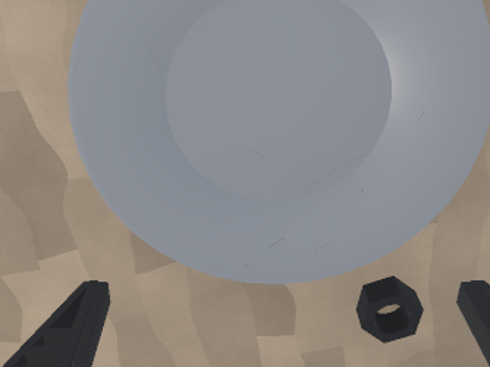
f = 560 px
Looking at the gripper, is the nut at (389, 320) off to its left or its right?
right

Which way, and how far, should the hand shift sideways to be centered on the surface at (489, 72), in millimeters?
82mm to the right

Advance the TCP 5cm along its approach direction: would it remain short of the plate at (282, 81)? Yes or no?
yes

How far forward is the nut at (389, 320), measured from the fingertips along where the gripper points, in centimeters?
roughly 11.2cm

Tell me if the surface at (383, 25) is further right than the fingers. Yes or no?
yes

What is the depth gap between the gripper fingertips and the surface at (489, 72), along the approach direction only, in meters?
roughly 0.103m

